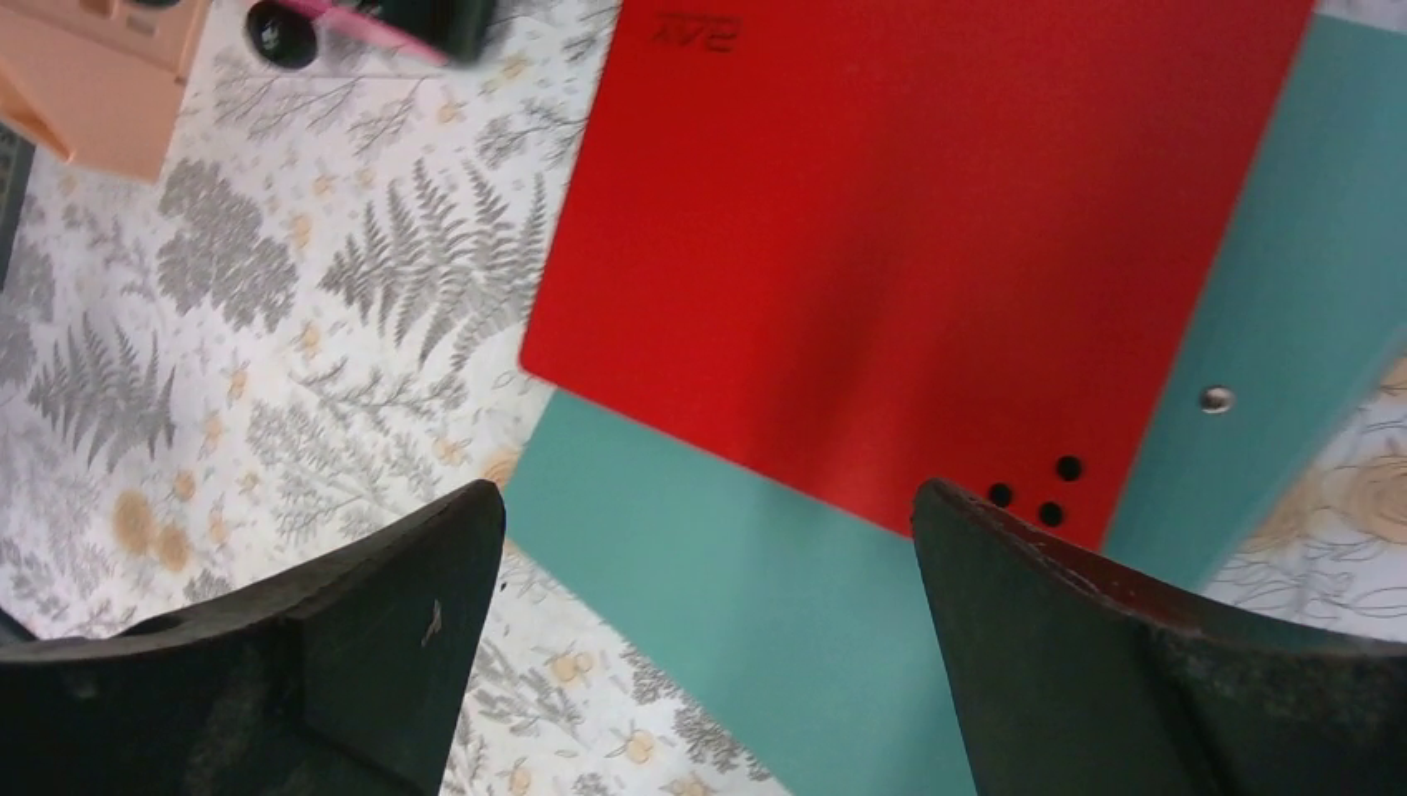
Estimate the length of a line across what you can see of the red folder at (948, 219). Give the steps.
True size ≈ 23.1 cm
Edges: (592, 115), (1197, 293)
Size in pixels = sqrt((1197 - 592)^2 + (293 - 115)^2) = 631 px
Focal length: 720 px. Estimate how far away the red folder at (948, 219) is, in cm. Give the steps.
Depth = focal length * true size / size in pixels = 720 * 23.1 / 631 = 26.4 cm
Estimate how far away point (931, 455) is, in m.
0.23
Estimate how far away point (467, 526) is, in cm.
12.6
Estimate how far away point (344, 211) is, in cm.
36.7
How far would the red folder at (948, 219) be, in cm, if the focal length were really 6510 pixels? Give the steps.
Depth = focal length * true size / size in pixels = 6510 * 23.1 / 631 = 238.3 cm
